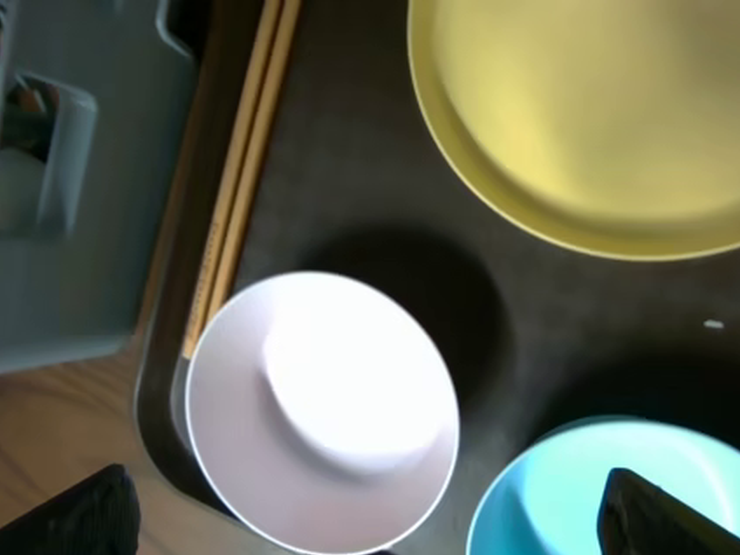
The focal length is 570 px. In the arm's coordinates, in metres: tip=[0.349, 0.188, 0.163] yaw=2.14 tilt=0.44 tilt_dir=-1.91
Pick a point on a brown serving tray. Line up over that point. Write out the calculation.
Brown serving tray: pixel (578, 337)
Where the gripper would land: (467, 357)
Error right in the image ≈ 0.047 m
Error up in the image ≈ 0.010 m
Image right, in the arm's axes = (cos(yaw), sin(yaw)) = (cos(2.14), sin(2.14)) = (-0.539, 0.842)
Image up, in the arm's axes = (-sin(yaw), cos(yaw)) = (-0.842, -0.539)
Move = error right × image right + error up × image up = 0.047 × (-0.539, 0.842) + 0.010 × (-0.842, -0.539) = (-0.034, 0.034) m
Target = tip + move = (0.349, 0.188) + (-0.034, 0.034) = (0.315, 0.222) m
Length of the move = √((-0.034)² + 0.034²) = 0.048 m
Already lined up (within 0.02 m)? 0.048 ≥ 0.02, so no
